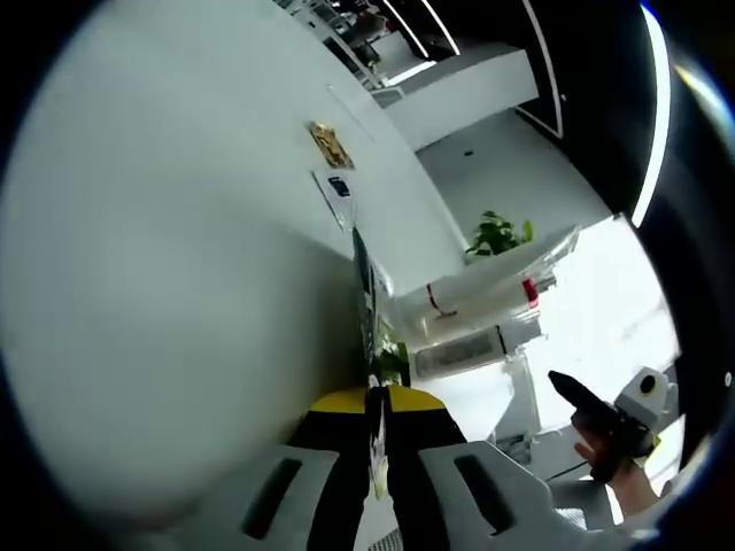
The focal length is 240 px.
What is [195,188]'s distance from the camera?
3.53 inches

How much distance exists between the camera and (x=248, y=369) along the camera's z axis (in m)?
0.086

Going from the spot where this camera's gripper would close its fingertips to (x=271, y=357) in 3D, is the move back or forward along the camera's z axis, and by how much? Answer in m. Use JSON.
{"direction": "back", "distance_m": 0.026}

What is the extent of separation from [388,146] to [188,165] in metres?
0.573

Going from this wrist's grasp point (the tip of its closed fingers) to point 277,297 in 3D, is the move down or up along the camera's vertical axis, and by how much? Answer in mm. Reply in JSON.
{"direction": "up", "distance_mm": 39}

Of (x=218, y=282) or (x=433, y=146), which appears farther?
(x=433, y=146)

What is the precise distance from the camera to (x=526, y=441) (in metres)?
1.455

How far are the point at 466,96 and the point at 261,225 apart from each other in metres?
3.055

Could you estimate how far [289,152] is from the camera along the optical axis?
0.174 m

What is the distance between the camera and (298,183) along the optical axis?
16.8 cm

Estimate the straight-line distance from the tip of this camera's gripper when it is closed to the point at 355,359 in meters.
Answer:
0.024

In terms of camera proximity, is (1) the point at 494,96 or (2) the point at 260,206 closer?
(2) the point at 260,206

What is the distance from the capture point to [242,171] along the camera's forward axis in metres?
0.122

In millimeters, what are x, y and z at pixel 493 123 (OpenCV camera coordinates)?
(1869, -2355, 2889)

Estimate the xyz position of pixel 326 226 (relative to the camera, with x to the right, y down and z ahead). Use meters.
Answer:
(-0.035, -0.037, 0.179)

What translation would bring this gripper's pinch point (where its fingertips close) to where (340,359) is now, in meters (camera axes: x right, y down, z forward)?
(-0.016, -0.001, 0.012)

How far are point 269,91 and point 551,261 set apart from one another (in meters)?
0.323

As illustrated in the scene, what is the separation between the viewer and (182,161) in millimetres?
84

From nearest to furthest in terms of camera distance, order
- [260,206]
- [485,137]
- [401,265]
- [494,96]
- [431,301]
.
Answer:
[260,206] → [431,301] → [401,265] → [494,96] → [485,137]

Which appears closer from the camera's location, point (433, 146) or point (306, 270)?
point (306, 270)

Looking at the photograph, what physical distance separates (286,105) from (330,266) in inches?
7.29

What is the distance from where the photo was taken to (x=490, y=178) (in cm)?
267.4

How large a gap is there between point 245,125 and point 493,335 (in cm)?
25.3

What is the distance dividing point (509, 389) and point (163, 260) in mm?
1375

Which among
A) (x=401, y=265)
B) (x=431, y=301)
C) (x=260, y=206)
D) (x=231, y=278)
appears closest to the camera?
(x=231, y=278)

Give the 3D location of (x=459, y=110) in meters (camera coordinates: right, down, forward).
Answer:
(1.033, -1.948, 2.262)

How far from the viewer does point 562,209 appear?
6.738ft
